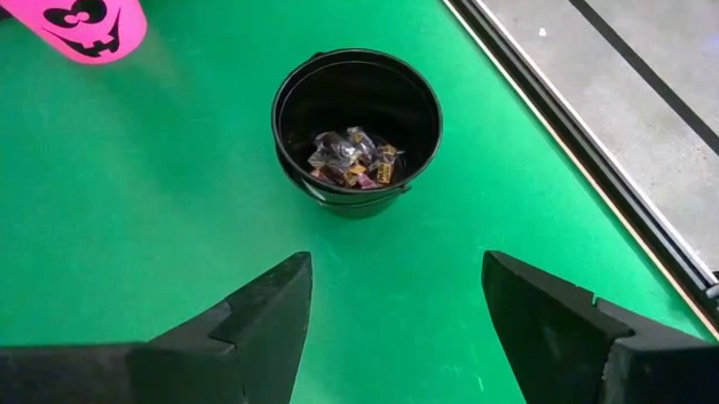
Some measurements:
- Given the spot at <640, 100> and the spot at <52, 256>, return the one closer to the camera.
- The spot at <52, 256>.
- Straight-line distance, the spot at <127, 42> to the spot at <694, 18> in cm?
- Around 235.8 cm.
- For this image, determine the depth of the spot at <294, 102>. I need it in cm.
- Around 35.2 cm.
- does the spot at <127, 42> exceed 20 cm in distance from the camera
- Yep.
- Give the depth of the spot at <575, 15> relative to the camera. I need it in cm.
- Around 170.8 cm.
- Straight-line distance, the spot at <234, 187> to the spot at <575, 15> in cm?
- Around 193.2 cm.
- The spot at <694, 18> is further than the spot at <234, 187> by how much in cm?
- Around 130.5 cm.
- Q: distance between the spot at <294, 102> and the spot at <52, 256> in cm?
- Around 29.4 cm.
